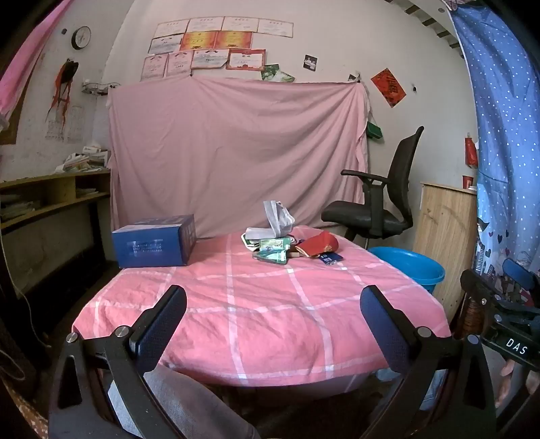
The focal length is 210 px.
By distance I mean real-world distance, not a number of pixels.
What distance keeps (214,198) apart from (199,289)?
108.5cm

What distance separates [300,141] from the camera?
1.313m

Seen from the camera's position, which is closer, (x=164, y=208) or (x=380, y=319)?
(x=380, y=319)

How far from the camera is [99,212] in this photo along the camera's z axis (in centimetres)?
118.6

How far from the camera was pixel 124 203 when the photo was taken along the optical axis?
1.111m

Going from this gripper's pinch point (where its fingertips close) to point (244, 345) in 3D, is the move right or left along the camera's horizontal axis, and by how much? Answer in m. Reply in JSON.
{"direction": "left", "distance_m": 0.030}

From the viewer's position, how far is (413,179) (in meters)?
1.560

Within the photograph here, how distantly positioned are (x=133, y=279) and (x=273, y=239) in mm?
282

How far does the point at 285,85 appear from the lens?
1.192 meters

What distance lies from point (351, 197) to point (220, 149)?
985 mm

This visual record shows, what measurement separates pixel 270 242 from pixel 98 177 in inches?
47.68

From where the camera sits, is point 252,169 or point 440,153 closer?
point 252,169

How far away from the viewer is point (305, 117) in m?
1.263

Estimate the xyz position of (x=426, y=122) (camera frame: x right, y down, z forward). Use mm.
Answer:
(1567, -1062, 1449)

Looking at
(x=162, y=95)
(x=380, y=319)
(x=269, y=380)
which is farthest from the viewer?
(x=162, y=95)

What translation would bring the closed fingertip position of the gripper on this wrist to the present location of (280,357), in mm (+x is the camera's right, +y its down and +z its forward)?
(10, 107, 64)

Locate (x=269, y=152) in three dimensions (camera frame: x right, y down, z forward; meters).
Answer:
(-0.013, -0.491, 1.297)

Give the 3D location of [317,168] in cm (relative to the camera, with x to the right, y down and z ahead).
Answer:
(31.5, -40.3, 134.9)

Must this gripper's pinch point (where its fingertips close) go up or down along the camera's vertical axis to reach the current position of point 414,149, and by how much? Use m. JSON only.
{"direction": "up", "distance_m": 0.395}

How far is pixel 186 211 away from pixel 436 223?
1.438 meters

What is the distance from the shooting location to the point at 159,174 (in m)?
1.176

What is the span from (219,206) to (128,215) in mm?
639

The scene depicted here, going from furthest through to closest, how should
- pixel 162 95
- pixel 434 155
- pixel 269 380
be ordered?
pixel 434 155 → pixel 162 95 → pixel 269 380

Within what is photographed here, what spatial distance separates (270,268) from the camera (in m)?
0.364

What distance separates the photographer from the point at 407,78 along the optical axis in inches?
51.66

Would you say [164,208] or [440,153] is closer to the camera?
[164,208]

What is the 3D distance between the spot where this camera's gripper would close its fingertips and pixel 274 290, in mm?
179
